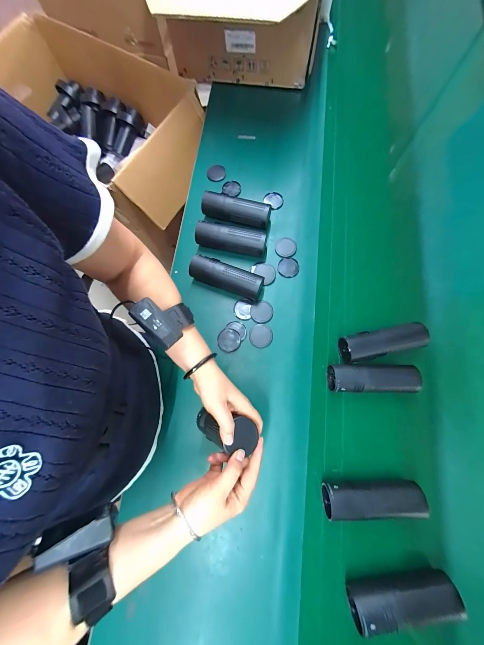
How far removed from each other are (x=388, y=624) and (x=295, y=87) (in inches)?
47.85

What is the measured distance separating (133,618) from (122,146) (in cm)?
133.3

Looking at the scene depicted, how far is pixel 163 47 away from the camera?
1.209 meters

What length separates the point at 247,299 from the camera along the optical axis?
54.9 cm

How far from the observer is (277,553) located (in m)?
0.425

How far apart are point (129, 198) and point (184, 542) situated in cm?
75.4

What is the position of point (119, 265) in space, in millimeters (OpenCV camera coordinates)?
(-160, -74, 309)

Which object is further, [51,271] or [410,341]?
[410,341]

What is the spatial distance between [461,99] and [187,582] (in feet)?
6.584

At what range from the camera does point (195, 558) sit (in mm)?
423

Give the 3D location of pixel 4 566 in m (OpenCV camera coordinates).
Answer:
(-0.152, 0.155, 0.151)

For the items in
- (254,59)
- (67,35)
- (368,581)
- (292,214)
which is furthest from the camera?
(67,35)

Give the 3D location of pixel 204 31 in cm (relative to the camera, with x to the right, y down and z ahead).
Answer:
(-9.6, -75.0, 61.1)

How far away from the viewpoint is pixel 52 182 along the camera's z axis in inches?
7.26

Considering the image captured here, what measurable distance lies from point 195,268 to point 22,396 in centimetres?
41.1

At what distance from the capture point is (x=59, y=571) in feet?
0.778

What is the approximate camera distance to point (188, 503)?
0.284 metres

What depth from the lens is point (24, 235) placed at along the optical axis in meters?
0.153

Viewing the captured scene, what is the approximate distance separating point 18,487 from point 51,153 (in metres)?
0.242

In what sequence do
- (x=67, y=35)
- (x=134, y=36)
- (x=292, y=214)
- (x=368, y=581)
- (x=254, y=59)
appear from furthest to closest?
(x=134, y=36) > (x=67, y=35) > (x=254, y=59) > (x=292, y=214) > (x=368, y=581)

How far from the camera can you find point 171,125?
2.054 ft

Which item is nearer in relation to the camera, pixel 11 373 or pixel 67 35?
pixel 11 373

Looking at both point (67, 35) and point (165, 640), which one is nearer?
point (165, 640)
